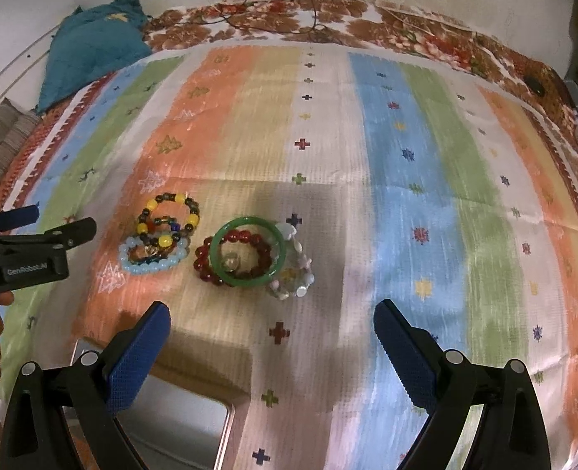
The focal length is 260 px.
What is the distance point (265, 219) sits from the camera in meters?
0.265

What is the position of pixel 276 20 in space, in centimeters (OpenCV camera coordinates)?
(-2.5, -59.9, 53.2)

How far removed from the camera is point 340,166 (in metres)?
0.294

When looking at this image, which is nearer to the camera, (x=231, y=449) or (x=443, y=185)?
(x=231, y=449)

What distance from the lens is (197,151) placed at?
317 mm

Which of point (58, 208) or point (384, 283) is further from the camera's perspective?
point (58, 208)

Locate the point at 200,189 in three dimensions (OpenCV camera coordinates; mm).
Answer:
(-104, -54, 287)

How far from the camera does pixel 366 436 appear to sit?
0.524ft

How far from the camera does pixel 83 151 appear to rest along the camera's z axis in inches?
13.43

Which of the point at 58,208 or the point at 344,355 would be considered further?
the point at 58,208

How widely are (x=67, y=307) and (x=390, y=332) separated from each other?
1.062 ft

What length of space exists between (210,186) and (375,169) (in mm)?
198

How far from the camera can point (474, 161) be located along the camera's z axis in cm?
30.6

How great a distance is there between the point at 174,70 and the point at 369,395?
0.643 metres

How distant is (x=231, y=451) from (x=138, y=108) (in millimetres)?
528

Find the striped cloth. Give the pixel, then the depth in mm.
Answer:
[381, 163], 296 mm

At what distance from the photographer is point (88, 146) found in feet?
1.135

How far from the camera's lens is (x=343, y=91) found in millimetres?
373
